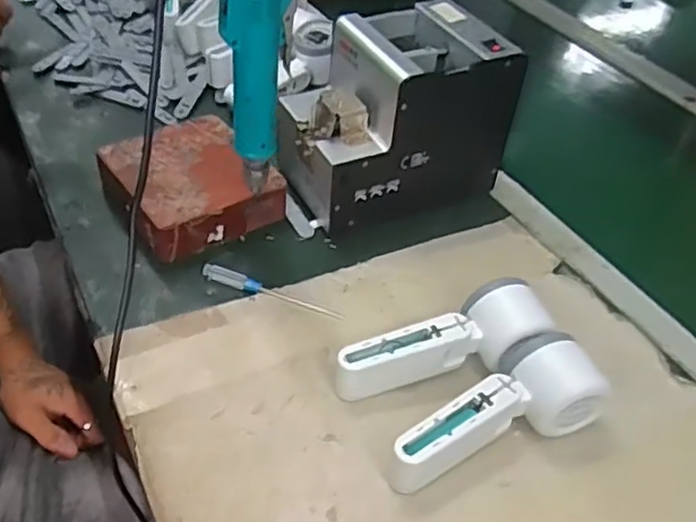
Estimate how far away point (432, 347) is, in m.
0.47
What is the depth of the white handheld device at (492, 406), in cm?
45.0
